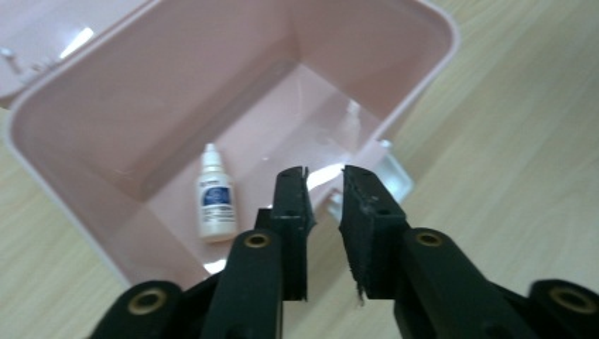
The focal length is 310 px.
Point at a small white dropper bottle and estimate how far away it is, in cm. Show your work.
Location: (216, 219)
Opposite edges: (196, 193), (231, 191)
Apparent span = sqrt((231 - 196)^2 + (193 - 191)^2) = 35 px
Physical span ≈ 2.7 cm
Depth = focal length * physical span / apparent span = 310 * 2.7 / 35 = 23.9 cm
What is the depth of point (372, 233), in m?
0.077
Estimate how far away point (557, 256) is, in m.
0.251
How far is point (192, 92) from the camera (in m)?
0.258
